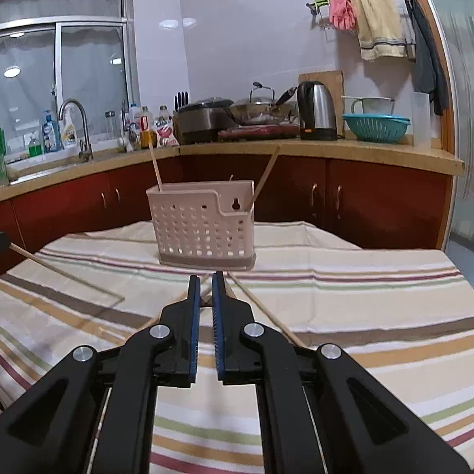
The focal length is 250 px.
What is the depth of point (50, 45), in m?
1.149
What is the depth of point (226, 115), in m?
1.218
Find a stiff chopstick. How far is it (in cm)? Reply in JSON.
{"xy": [90, 284], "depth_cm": 42.7}
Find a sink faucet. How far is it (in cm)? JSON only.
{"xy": [85, 147], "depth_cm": 125.4}
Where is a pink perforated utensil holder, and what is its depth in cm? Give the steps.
Position in the image: (202, 228)
Endpoints: (199, 182), (202, 268)
Span in pixels = √((202 − 199)² + (268 − 182)²) = 86 px
Actual span ≈ 15.8 cm
Distance from the camera = focal length × actual span / span in pixels = 250 × 15.8 / 86 = 45.9 cm
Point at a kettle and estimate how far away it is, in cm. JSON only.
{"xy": [317, 115], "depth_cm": 76.4}
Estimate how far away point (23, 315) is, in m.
0.332
